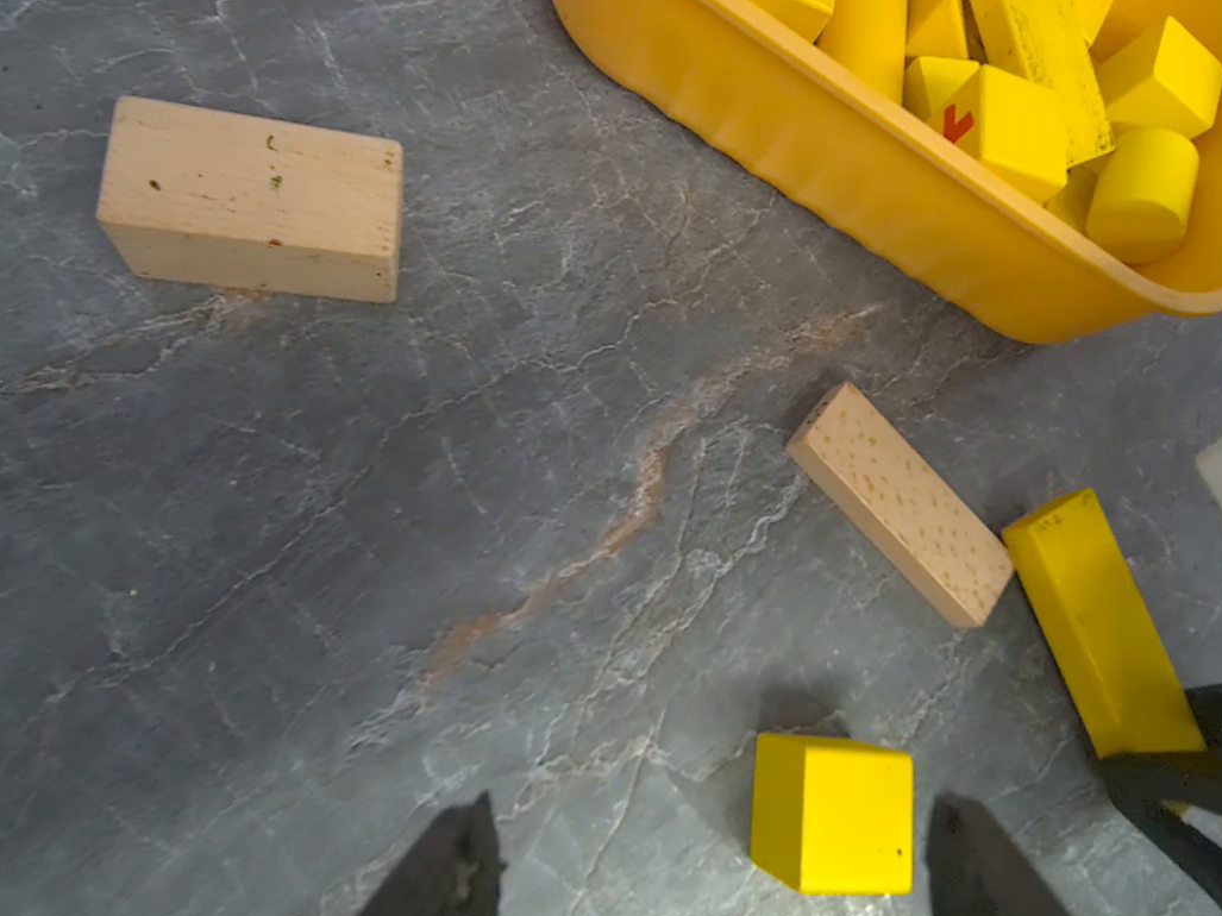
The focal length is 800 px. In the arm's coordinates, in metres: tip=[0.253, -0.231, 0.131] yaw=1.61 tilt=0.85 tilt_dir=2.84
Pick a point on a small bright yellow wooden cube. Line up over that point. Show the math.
Small bright yellow wooden cube: pixel (831, 814)
Where the gripper would land: (525, 763)
Offset right in the image ~ 0.068 m
Offset up in the image ~ -0.011 m
Image right, in the arm's axes = (cos(yaw), sin(yaw)) = (cos(1.61), sin(1.61)) = (-0.039, 0.999)
Image up, in the arm's axes = (-sin(yaw), cos(yaw)) = (-0.999, -0.039)
Move = offset right * image right + offset up * image up = 0.068 * (-0.039, 0.999) + (-0.011) * (-0.999, -0.039) = (0.008, 0.068) m
New position = tip + move = (0.253, -0.231) + (0.008, 0.068) = (0.261, -0.163) m
Distance to move = sqrt(0.008**2 + 0.068**2) = 0.068 m
Lined up before moving (within 0.02 m)? 0.068 >= 0.02, so no
